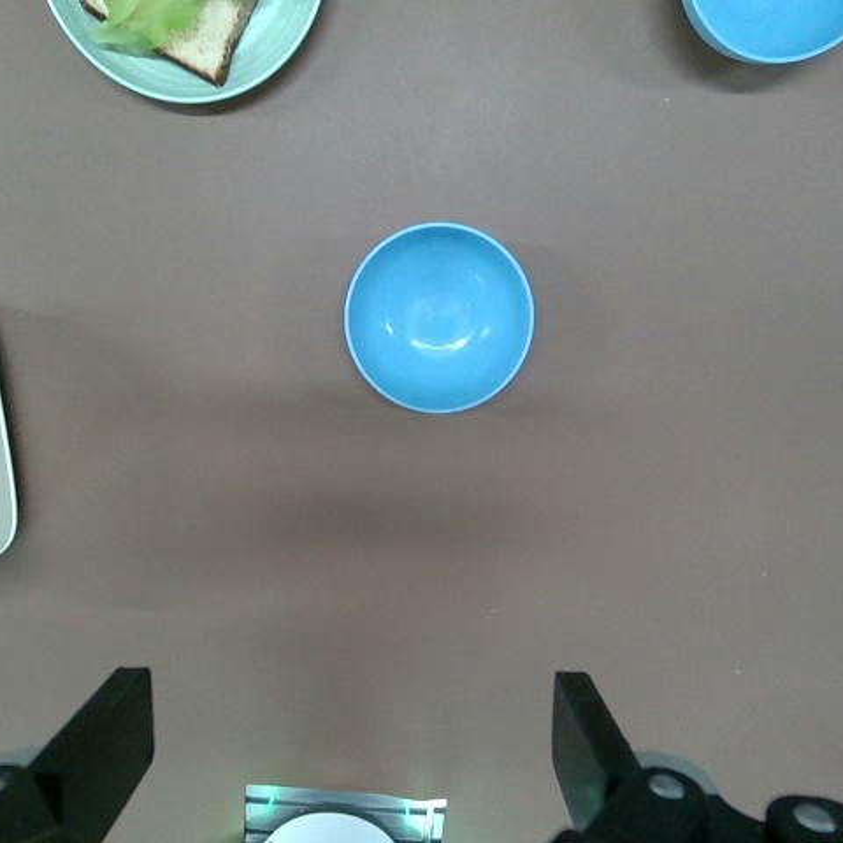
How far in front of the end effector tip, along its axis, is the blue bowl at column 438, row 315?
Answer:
Around 0.374 m.
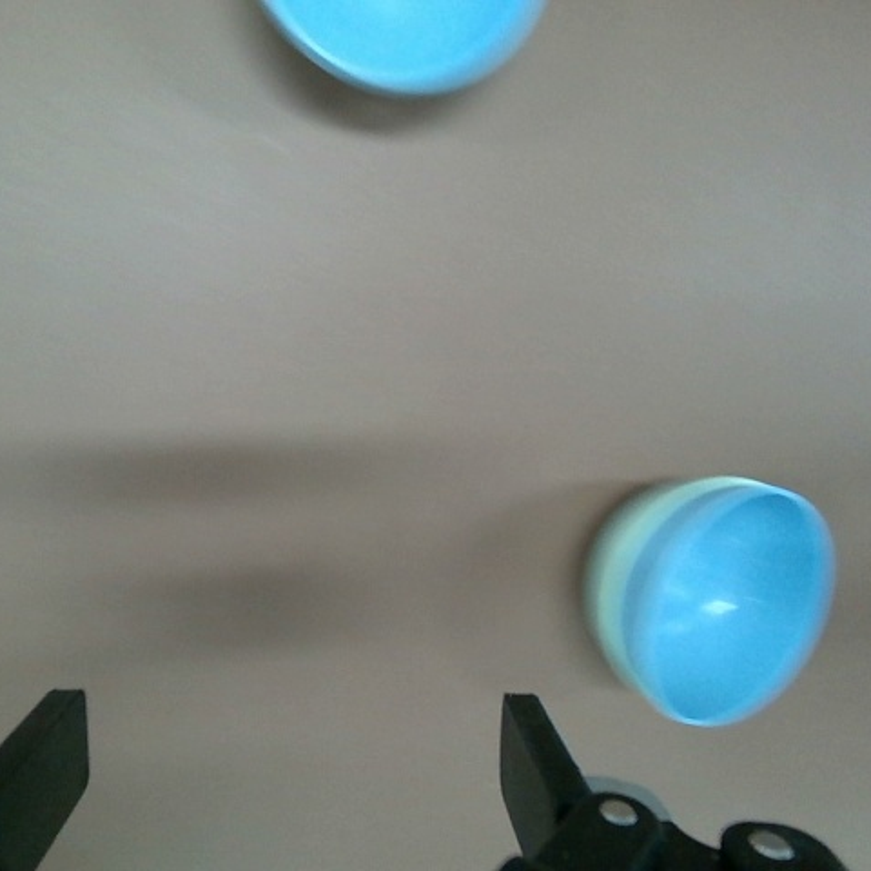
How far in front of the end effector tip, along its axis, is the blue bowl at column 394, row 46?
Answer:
Around 0.193 m.
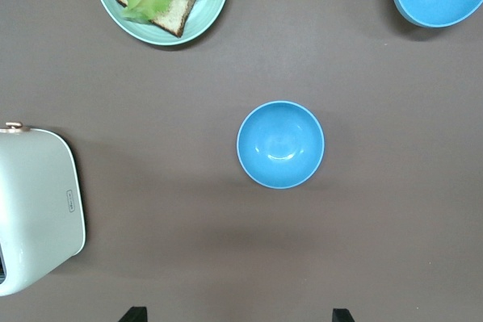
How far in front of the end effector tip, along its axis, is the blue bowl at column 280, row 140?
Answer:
Around 0.370 m.
